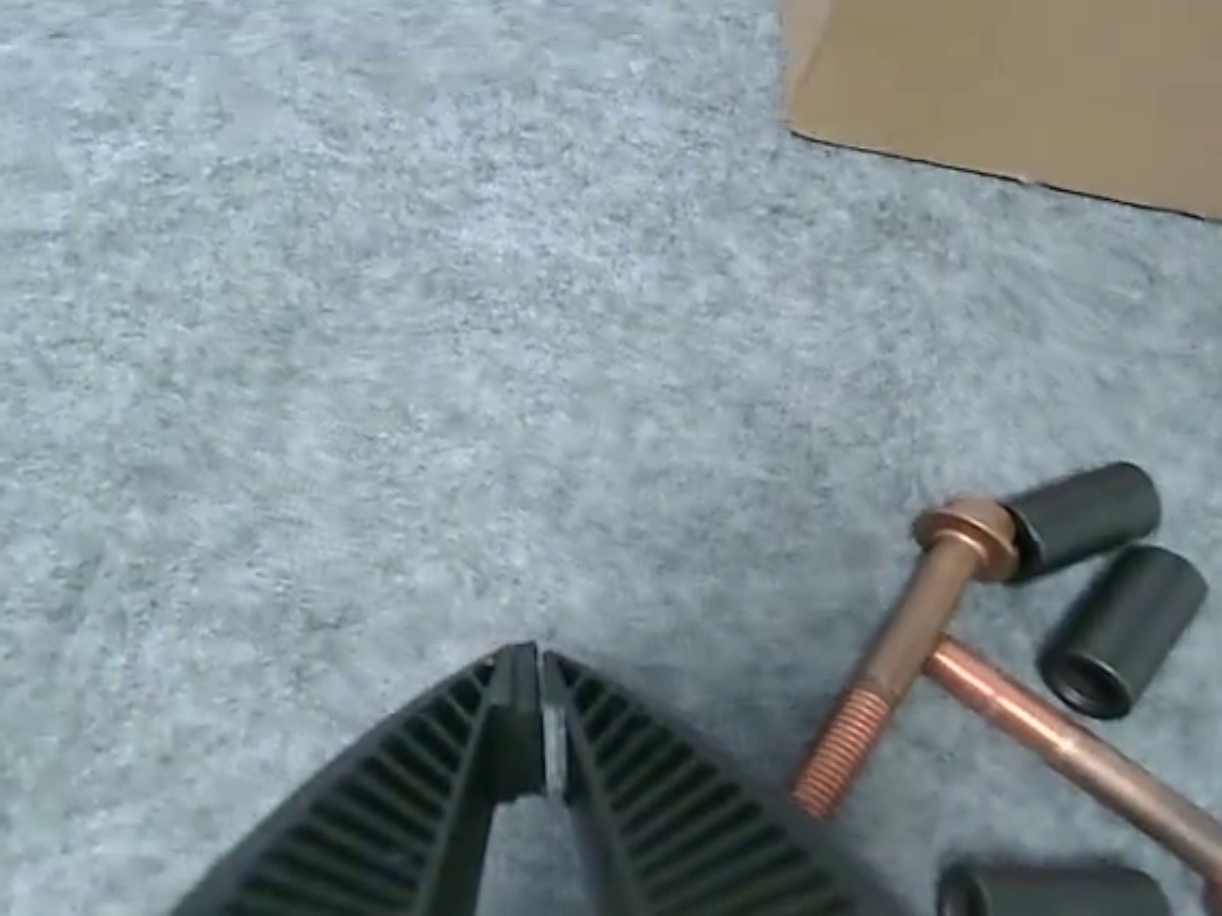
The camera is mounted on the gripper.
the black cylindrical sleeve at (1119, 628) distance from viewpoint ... 18.7 cm.
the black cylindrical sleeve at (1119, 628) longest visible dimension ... 3.7 cm.
